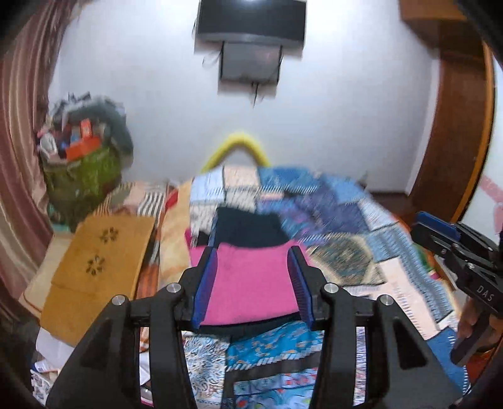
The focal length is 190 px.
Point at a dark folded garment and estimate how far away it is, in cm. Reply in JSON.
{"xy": [249, 229], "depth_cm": 48.5}
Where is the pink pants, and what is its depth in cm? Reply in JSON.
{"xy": [249, 286], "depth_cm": 34.9}
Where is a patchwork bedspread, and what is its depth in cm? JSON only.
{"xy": [346, 238], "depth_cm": 51.2}
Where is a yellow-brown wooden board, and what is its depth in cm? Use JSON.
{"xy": [95, 270], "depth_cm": 40.3}
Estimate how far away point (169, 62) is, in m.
1.011
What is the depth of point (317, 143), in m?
1.509
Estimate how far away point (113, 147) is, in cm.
116.0
